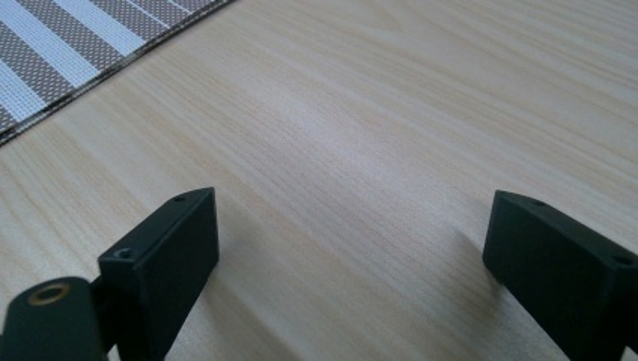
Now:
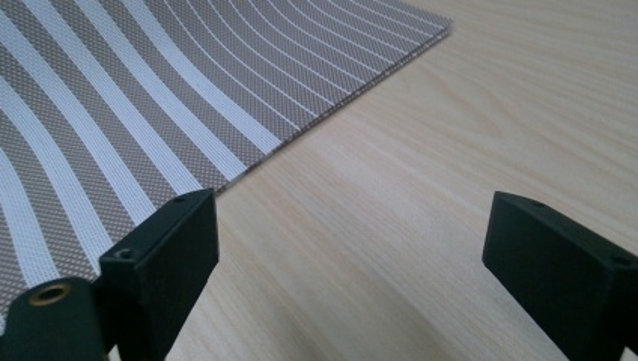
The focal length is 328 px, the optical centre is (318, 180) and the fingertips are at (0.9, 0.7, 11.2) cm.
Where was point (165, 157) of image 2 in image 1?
out of view
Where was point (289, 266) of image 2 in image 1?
[148, 178]
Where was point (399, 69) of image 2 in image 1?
out of view
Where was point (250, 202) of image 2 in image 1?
[105, 111]
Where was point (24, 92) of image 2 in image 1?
out of view
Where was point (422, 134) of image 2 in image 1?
[314, 31]
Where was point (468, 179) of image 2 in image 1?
[361, 73]
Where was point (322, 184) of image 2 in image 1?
[196, 87]
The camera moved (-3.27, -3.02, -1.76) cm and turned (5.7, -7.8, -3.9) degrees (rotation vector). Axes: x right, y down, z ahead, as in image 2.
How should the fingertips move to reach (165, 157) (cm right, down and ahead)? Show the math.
Same point in image 1: out of view, so can't triangulate
Estimated depth ≈ 17.8 cm
Right of the camera = (x - centre x) · depth / focal length = (165 - 318) · 17.8 / 328 = -8.3 cm
Down from the camera = (y - centre y) · depth / focal length = (157 - 180) · 17.8 / 328 = -1.2 cm
Offset = (right, down, depth) - fingertips = (-8.3, -1.2, 17.8) - (0.9, 0.7, 11.2) = (-9.2, -1.9, 6.6) cm
Would the fingertips close on that exact spot? no
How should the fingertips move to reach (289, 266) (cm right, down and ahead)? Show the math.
Same point in image 1: (148, 178)
Lens distortion: small
Corrected for the turn = (148, 178) rotated by (-5.7, 7.8, 3.9) degrees = (200, 200)
Parallax in x = 200 - 289 = -89 px
Pixels from centre = 200 - 318 = -118 px
Depth = (focal length · move right - pixels from centre · move ahead) / parallax = (328 · (-3.27) - (-118) · (-1.76)) / (-89) = (-1072.56 - 207.68) / (-89) = -1280.24 / (-89) = 14.4 cm
Right of the camera = (x - centre x) · depth / focal length = (289 - 318) · 14.4 / 328 = -1.3 cm
Down from the camera = (y - centre y) · depth / focal length = (266 - 180) · 14.4 / 328 = 3.8 cm
Offset = (right, down, depth) - fingertips = (-1.3, 3.8, 14.4) - (0.9, 0.7, 11.2) = (-2.2, 3.1, 3.2) cm
Would the fingertips close on that exact spot? no
